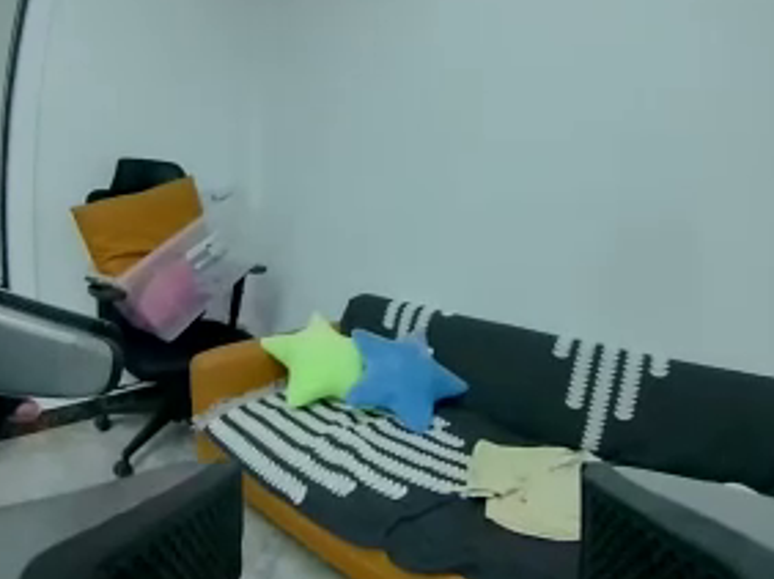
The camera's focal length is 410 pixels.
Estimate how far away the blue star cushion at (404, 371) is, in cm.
118.6
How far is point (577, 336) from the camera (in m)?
1.124
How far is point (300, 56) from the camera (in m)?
1.757
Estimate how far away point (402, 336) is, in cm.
138.2
